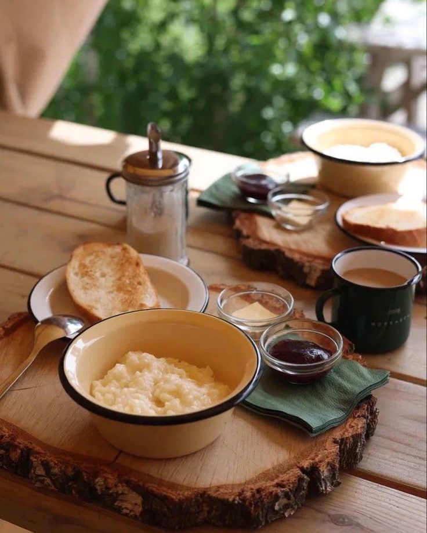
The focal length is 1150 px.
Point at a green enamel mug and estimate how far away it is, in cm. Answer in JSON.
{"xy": [370, 301], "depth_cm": 106.4}
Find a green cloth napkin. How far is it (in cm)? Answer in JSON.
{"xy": [316, 396], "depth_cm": 98.4}
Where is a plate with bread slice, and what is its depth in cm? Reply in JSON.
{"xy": [116, 284], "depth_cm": 111.3}
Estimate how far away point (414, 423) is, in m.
1.018
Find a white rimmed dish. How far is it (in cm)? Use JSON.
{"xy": [161, 342], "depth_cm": 98.1}
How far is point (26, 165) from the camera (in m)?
1.433
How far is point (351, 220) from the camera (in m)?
1.238
